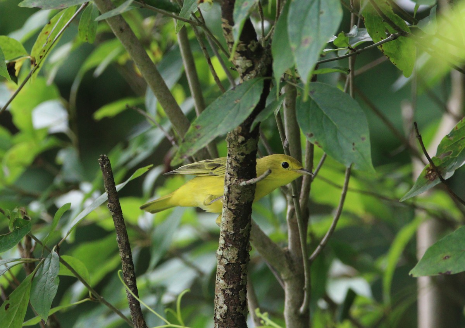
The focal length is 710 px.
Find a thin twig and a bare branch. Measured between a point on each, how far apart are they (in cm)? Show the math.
Thin twig: at (392, 200), depth ≈ 62.5 cm
Bare branch: at (334, 219), depth ≈ 52.3 cm
Offset in the image plane ≈ 6.6 cm
Depth offset = 62.5 − 52.3 = 10.2 cm
Straight-line distance = √(offset in the image plane² + depth offset²) = √(6.6² + 10.2²) = 12.1 cm
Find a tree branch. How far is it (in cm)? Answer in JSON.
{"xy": [193, 81], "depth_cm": 56.8}
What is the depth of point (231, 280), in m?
0.446
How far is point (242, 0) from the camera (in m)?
0.351
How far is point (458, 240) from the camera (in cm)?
42.1
